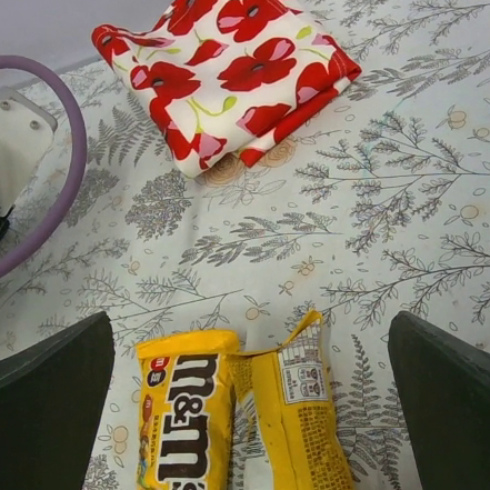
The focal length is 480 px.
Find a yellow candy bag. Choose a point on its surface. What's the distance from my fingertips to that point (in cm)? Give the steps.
Where the fingertips would meet: pixel (249, 323), depth ≈ 14.9 cm
Yellow candy bag: pixel (187, 358), depth ≈ 27.3 cm
Ahead = object depth - fingertip depth = 27.3 - 14.9 = 12.4 cm
Right of the fingertips ≈ -3.6 cm
Down from the fingertips ≈ 3.5 cm
Distance = sqrt(ahead^2 + right^2 + down^2) = sqrt(12.4^2 + (-3.6)^2 + 3.5^2) = 13.4 cm
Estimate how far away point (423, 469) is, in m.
0.119
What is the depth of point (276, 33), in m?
0.356
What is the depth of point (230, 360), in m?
0.256
